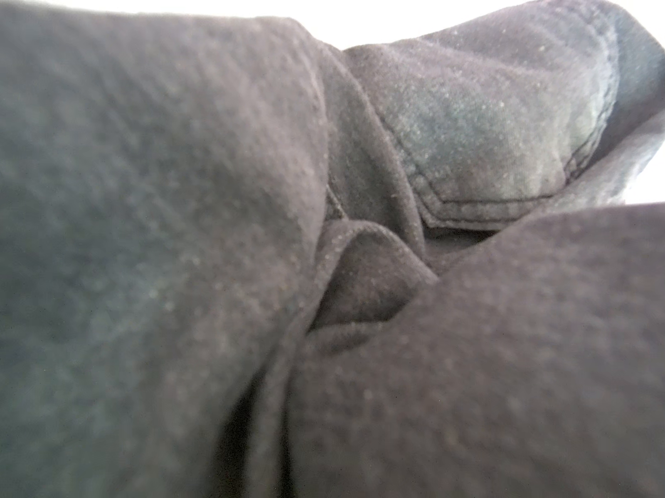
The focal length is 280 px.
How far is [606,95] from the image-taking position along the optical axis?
0.313 ft

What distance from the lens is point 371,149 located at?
0.080 meters

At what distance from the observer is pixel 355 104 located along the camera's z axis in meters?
0.078

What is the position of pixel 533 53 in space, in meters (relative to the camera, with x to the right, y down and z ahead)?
(0.069, -0.063, 0.093)

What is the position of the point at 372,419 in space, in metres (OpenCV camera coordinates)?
(0.008, 0.030, 0.053)

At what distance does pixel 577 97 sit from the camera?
91 mm

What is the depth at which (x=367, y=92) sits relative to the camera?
0.281 feet

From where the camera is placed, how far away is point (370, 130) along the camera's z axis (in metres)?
0.079

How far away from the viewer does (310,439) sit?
2.16 inches

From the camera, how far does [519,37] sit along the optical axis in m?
0.095

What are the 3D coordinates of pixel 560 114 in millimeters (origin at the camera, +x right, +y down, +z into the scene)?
(76, -42, 90)

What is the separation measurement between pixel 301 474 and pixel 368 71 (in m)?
0.100

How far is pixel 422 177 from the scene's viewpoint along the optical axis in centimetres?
8.7
